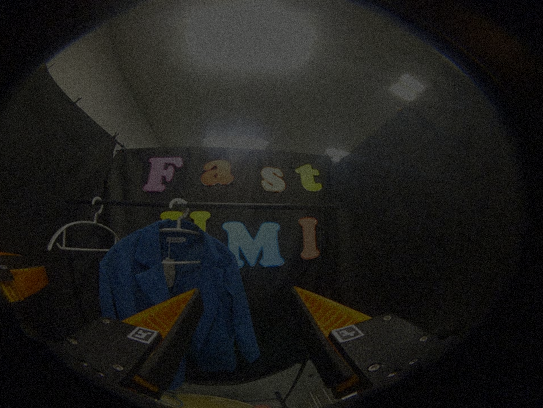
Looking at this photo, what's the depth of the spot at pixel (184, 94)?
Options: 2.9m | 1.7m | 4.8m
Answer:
1.7m
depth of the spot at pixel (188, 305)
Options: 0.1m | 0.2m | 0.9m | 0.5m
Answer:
0.1m
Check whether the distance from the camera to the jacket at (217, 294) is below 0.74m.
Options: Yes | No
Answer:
Yes
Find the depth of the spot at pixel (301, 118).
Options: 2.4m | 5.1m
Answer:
2.4m
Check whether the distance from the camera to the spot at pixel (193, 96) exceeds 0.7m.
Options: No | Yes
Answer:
Yes
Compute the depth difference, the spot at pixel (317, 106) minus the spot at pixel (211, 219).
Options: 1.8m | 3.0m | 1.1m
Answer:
1.1m
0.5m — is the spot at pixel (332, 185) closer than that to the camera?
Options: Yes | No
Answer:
No
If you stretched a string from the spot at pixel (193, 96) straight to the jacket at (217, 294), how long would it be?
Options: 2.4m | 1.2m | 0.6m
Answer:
2.4m
